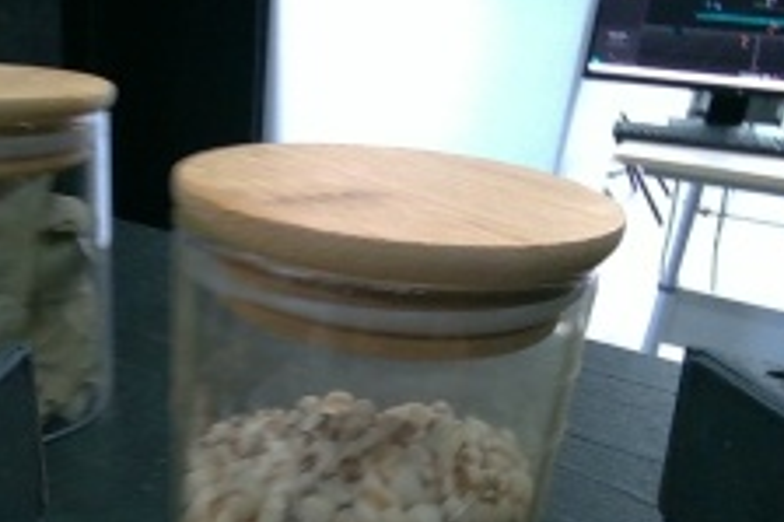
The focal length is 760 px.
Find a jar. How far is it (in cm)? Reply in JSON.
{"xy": [386, 278], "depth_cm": 9.2}
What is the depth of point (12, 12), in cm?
146.8
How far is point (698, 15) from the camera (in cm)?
149.2
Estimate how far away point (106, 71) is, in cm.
158.4
